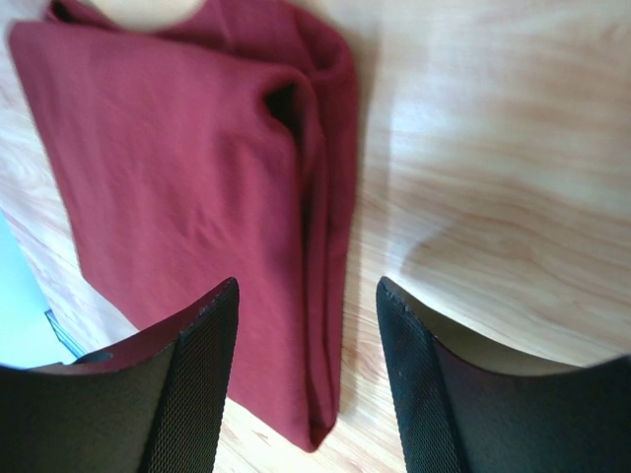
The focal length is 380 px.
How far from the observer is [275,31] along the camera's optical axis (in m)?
0.13

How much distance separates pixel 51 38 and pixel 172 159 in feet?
0.38

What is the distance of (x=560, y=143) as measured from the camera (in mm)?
100

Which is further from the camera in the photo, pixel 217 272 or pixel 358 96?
pixel 217 272

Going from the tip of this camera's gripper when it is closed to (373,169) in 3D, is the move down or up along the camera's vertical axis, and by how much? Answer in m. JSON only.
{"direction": "up", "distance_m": 0.044}

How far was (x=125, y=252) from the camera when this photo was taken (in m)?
0.25

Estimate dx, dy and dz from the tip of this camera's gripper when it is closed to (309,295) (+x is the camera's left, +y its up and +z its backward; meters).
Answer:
(0.000, -0.006, -0.017)

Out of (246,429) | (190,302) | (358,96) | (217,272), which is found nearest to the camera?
(358,96)

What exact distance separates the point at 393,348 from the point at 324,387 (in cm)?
9.3

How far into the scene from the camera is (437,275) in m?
0.14

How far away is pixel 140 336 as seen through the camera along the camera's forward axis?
0.09 metres

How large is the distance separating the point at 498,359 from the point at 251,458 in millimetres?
368

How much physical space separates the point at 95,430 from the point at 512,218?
11.7cm

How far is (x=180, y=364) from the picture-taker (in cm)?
8.2

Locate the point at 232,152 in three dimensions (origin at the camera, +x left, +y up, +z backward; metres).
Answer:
(0.028, 0.029, -0.134)

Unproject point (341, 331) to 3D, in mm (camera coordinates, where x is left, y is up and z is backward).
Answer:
(-16, -49, -194)

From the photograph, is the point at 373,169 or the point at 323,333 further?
the point at 323,333

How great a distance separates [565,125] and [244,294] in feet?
0.45

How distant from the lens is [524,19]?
0.309 feet

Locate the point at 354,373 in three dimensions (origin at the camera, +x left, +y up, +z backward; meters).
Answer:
(-0.023, -0.074, -0.204)

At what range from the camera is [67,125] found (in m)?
0.23

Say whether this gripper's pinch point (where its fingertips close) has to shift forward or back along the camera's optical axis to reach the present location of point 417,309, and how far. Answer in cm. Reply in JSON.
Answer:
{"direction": "back", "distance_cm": 4.2}

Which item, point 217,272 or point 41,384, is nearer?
point 41,384

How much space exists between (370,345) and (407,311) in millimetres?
85

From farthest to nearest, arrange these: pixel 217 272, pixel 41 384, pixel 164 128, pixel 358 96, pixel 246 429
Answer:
1. pixel 246 429
2. pixel 217 272
3. pixel 164 128
4. pixel 358 96
5. pixel 41 384

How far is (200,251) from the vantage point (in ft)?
0.61

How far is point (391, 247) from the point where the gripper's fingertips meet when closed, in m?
0.04
